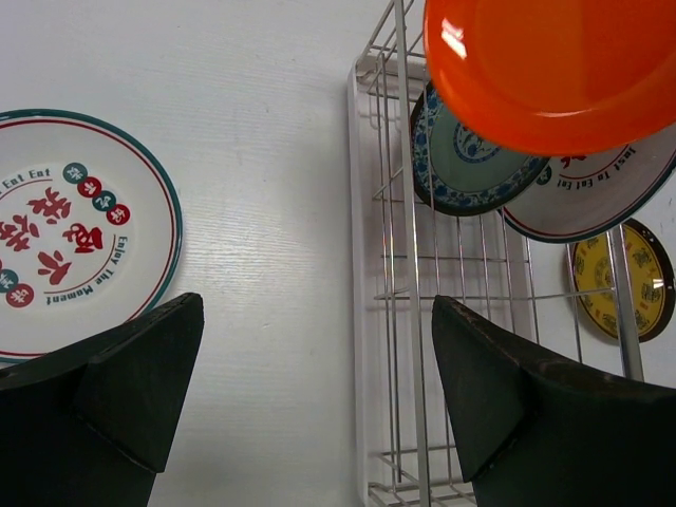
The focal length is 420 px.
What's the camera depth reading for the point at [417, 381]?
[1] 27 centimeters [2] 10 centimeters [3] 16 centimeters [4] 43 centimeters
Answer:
1
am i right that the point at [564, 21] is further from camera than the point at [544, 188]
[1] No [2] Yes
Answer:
1
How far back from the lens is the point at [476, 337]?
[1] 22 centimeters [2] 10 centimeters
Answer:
2
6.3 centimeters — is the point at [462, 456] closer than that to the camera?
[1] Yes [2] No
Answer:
2
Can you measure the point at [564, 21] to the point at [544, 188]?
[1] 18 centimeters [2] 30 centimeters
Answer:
1
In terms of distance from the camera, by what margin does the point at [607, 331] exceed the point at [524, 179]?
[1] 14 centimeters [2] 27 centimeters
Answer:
1
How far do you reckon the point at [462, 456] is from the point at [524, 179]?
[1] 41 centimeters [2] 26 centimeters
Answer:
2
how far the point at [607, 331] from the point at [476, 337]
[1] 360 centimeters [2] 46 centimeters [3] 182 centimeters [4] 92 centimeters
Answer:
2
